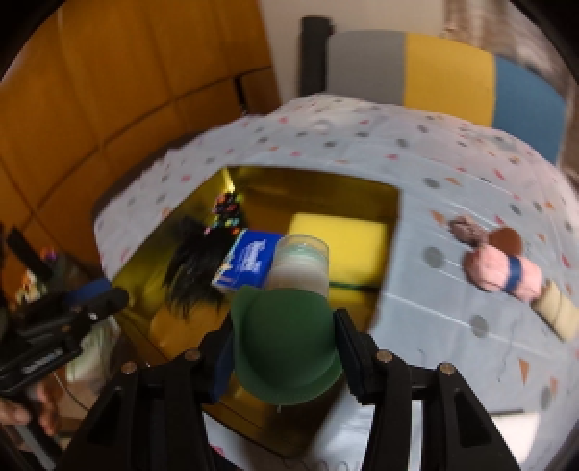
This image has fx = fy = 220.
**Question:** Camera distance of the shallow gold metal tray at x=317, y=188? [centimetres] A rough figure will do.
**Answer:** 29 cm

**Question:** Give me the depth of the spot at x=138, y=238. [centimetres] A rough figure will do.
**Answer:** 34 cm

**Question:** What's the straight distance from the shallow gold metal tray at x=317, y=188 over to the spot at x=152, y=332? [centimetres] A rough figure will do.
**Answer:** 28 cm

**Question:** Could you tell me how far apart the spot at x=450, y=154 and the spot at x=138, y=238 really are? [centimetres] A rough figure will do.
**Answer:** 69 cm

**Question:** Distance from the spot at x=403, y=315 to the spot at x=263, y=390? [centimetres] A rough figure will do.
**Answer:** 15 cm

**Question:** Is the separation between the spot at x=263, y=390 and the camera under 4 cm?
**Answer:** no

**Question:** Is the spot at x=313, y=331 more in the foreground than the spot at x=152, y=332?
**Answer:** yes

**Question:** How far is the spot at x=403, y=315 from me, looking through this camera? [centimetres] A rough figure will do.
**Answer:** 19 cm

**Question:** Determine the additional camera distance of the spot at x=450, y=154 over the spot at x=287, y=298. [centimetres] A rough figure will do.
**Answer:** 27 cm

